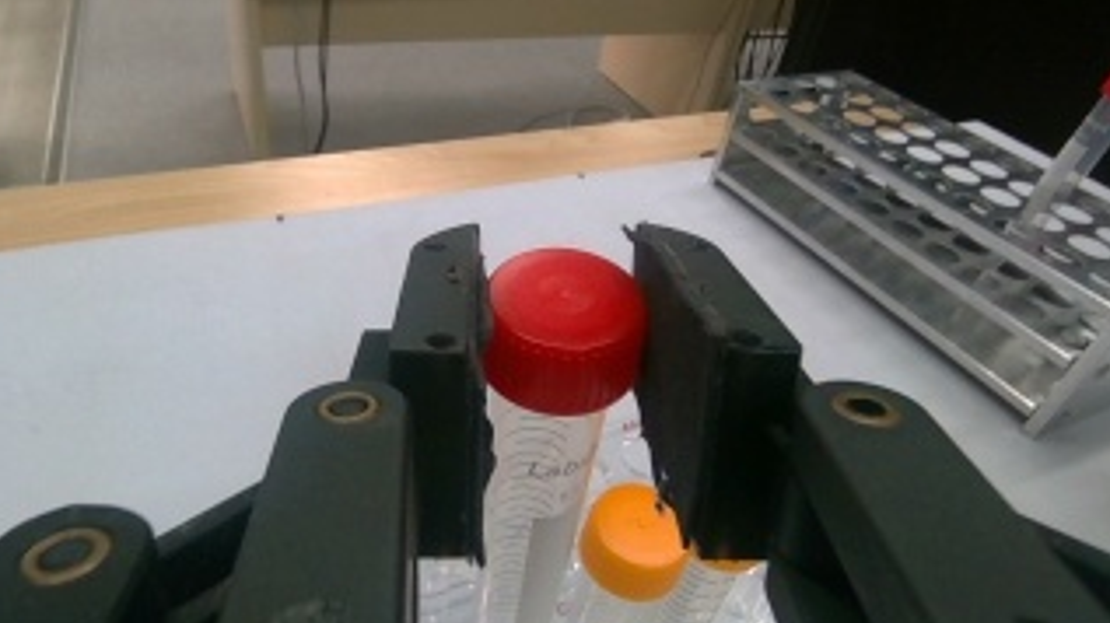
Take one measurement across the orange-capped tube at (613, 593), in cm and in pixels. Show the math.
True size ≈ 1.6 cm
Edges: (581, 588), (664, 601)
Size in pixels = √((664 - 581)² + (601 - 588)²) = 84 px
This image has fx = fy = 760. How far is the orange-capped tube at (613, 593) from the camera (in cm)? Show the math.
Distance from the camera = focal length × true size / size in pixels = 760 × 1.6 / 84 = 14.5 cm
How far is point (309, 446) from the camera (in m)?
0.067
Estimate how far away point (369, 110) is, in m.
2.099
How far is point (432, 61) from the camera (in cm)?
243.7
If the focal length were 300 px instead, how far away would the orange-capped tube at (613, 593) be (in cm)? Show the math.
Distance from the camera = focal length × true size / size in pixels = 300 × 1.6 / 84 = 5.7 cm
